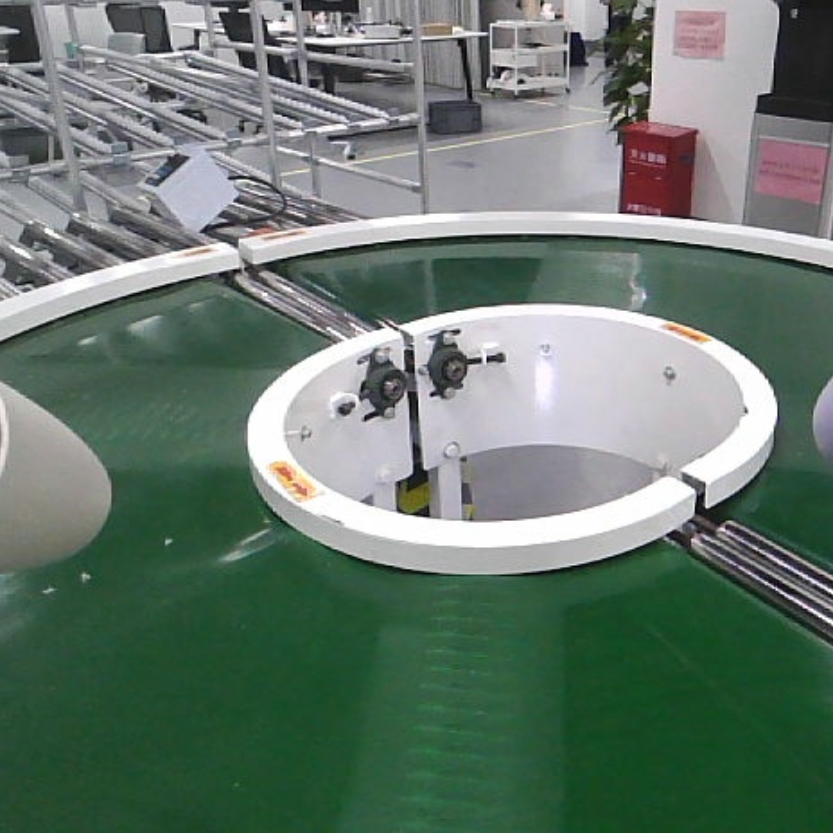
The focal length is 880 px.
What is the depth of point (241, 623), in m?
0.779
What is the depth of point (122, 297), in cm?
148.9
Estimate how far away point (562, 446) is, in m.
1.423
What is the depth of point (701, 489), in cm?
91.7
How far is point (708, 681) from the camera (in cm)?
71.6
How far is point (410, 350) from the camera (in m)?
1.278
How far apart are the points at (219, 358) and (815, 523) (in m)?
0.873
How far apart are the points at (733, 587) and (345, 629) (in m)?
0.354
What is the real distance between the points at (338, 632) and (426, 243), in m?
1.136
